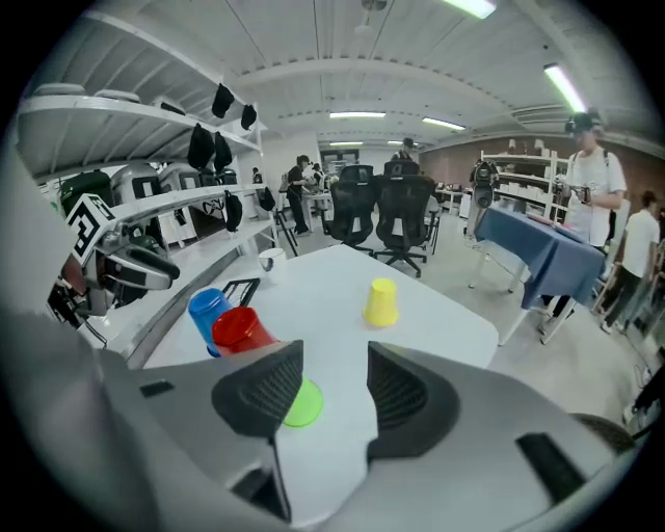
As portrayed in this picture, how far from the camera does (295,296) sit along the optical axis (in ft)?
1.320

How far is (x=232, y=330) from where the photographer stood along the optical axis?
11.8 centimetres

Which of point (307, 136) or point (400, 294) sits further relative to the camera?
point (307, 136)

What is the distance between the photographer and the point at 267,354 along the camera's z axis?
7.3 cm

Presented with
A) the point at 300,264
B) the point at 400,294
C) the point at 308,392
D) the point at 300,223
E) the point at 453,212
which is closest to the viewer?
the point at 308,392

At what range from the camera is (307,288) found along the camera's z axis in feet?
1.413

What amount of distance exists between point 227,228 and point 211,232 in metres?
3.471

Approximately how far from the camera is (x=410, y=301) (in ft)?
1.142

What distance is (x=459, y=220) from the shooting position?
3701 mm

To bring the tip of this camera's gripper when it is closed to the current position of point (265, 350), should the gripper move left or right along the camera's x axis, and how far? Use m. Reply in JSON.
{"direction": "left", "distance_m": 0.033}

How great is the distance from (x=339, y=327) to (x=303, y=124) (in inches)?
209.60

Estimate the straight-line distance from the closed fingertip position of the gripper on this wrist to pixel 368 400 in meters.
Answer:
0.163

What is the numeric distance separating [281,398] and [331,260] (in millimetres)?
506

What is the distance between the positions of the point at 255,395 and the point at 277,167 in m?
5.725

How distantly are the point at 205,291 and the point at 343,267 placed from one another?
1.303 feet

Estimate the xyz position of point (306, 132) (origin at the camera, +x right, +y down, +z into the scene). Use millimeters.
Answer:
(-974, -4226, 4025)

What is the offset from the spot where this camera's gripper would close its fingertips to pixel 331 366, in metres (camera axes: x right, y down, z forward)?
(-0.001, 0.113, 0.127)

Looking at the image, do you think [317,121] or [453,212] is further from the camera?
[453,212]

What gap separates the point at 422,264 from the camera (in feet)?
5.861

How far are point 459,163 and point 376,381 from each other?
6320 millimetres

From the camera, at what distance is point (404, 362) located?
70 mm

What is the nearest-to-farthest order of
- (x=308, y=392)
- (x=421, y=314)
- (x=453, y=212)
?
(x=308, y=392)
(x=421, y=314)
(x=453, y=212)

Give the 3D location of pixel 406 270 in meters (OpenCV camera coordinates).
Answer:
(0.797, 0.055, 1.695)

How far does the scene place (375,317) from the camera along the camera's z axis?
29.8 centimetres

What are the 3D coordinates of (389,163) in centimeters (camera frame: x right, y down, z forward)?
(41.6, -81.5, 108.4)

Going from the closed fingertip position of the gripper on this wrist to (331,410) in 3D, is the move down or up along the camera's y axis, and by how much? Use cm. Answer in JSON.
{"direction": "down", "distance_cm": 14.7}

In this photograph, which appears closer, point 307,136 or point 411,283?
point 411,283
